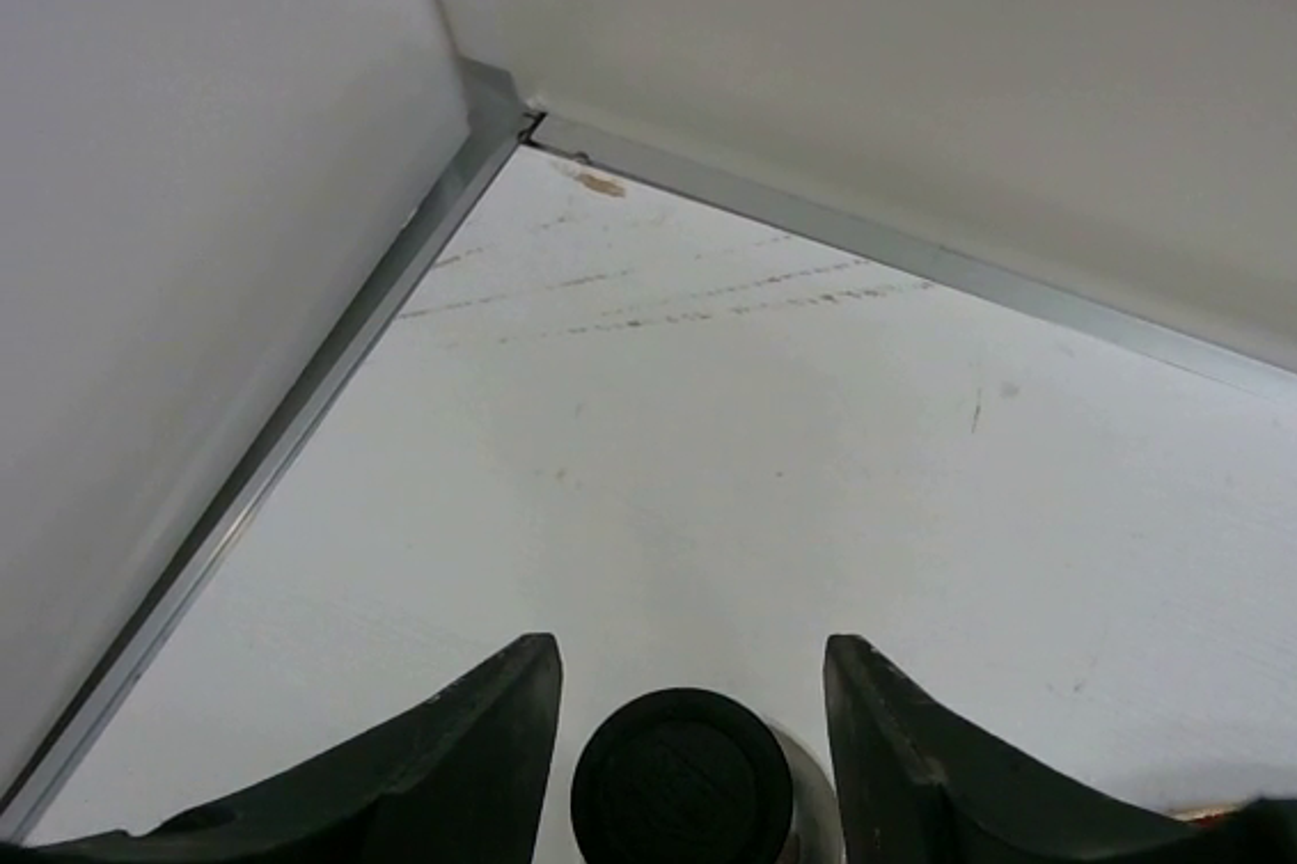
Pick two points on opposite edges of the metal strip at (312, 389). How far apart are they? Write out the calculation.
True size ~ 44.0 cm
Opposite edges: (74, 769), (507, 81)
Apparent size = sqrt((507 - 74)**2 + (769 - 81)**2) = 813 px
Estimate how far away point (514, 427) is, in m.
0.435
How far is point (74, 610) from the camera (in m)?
0.434
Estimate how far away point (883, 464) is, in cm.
41.9
